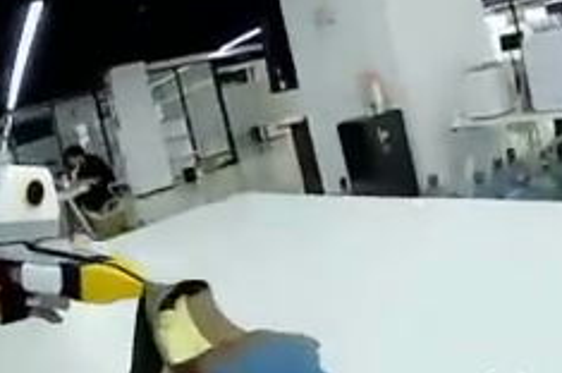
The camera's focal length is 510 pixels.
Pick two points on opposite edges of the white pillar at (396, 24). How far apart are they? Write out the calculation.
Real size ≈ 136.2 cm
Opposite edges: (293, 48), (482, 6)
Size in pixels = sqrt((482 - 293)^2 + (48 - 6)^2) = 194 px
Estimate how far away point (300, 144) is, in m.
3.91
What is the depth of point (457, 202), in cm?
122.0
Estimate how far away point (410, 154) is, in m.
2.93
